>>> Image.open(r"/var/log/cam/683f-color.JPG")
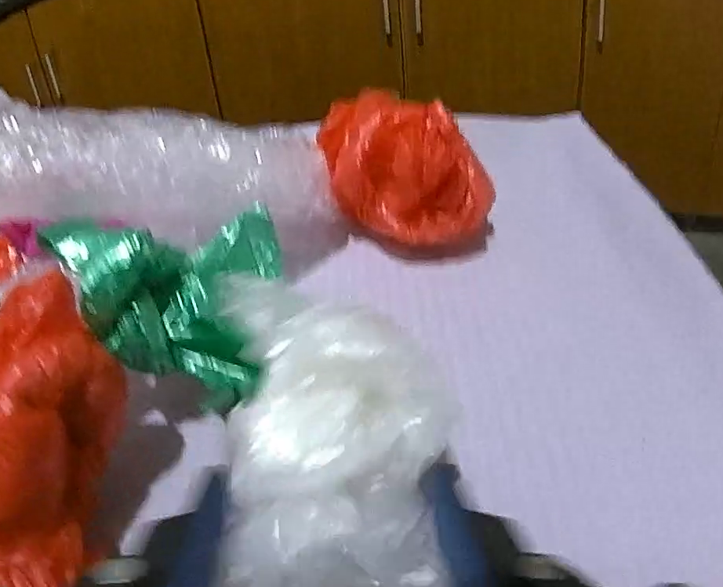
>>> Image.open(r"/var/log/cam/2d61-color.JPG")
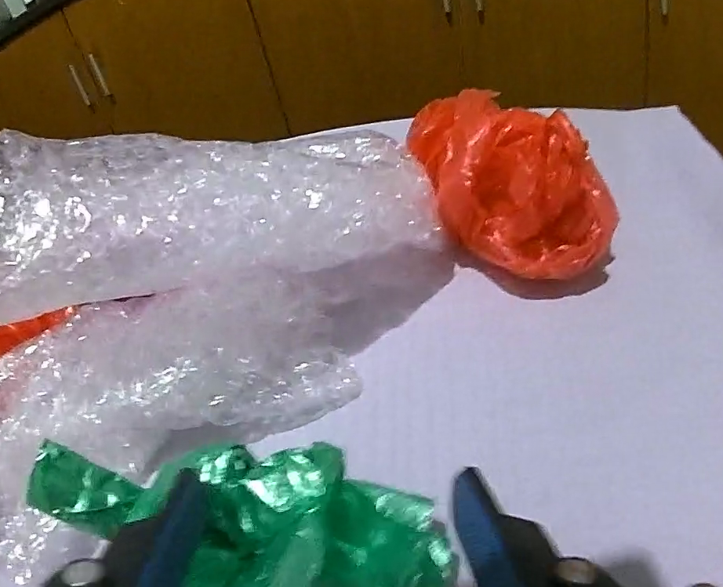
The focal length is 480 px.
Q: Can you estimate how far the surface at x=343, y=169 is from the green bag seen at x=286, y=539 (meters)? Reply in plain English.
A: The vector from the green bag seen at x=286, y=539 to the surface at x=343, y=169 has a length of 0.11m.
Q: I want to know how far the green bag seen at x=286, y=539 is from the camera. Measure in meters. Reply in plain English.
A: Looking through the camera, the green bag seen at x=286, y=539 is about 0.10m away.
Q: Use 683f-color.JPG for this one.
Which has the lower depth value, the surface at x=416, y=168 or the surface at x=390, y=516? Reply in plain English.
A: Checking the surface at x=416, y=168 against the surface at x=390, y=516, the one with less depth is the surface at x=390, y=516.
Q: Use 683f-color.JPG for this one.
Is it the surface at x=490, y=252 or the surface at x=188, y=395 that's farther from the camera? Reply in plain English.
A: Given the surface at x=490, y=252 and the surface at x=188, y=395, the farther one from the lens is the surface at x=490, y=252.
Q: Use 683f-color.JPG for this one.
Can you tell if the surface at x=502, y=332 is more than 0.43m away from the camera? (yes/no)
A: no
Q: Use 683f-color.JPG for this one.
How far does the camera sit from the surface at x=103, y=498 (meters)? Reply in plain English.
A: From where the picture was taken, the surface at x=103, y=498 is about 0.13m away.
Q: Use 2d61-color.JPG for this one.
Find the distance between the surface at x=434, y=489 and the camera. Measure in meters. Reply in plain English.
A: Looking through the camera, the surface at x=434, y=489 is about 0.13m away.
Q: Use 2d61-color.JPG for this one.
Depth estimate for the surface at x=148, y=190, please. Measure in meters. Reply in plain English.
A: From the lens, the surface at x=148, y=190 is about 0.12m away.
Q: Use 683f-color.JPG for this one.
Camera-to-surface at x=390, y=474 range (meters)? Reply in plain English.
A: The surface at x=390, y=474 appears at a camera distance of 0.09m.
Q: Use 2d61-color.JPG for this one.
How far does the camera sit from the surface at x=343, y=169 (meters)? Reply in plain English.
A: The surface at x=343, y=169 appears at a camera distance of 0.15m.
